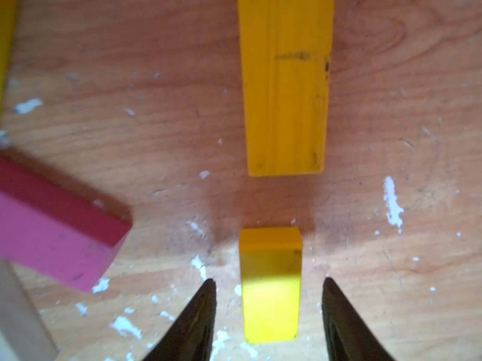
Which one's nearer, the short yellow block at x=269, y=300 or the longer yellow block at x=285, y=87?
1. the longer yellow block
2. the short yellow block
1
